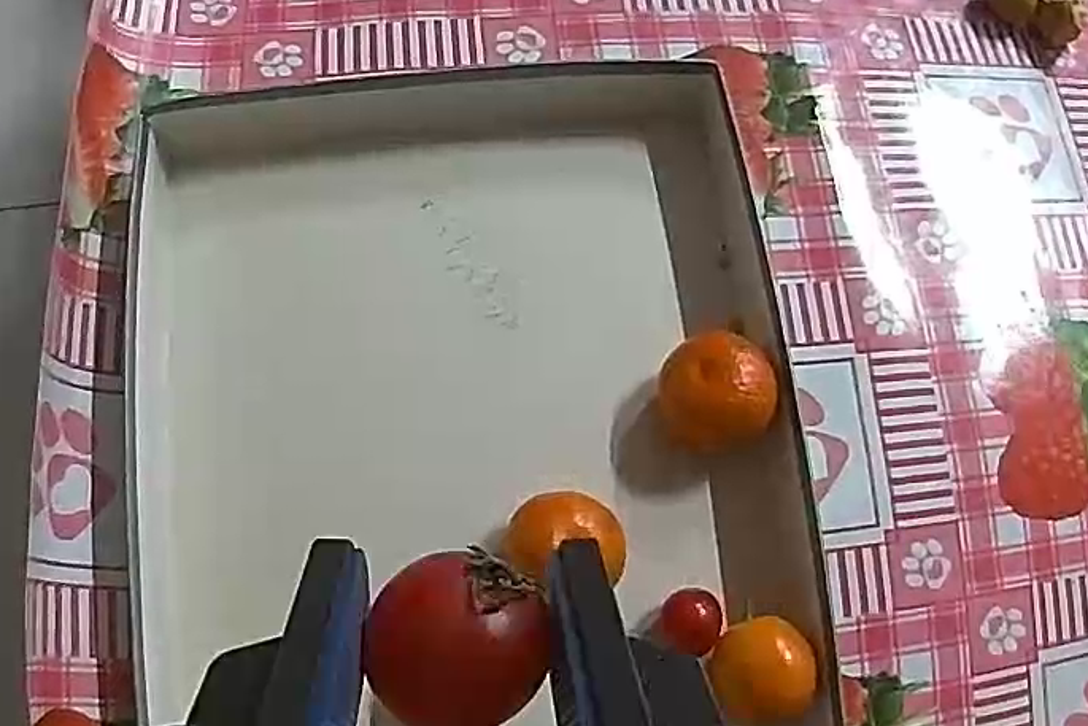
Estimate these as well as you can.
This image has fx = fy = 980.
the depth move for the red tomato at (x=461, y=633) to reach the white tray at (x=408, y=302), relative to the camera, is farther
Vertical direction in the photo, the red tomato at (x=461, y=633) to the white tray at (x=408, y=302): up.
